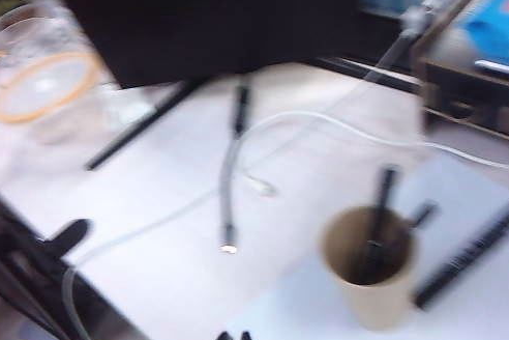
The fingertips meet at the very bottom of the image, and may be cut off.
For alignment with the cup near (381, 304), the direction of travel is right.
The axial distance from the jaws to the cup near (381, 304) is 18.4 cm.
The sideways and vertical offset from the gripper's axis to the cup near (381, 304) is 8.0 cm right and 20.0 cm down.
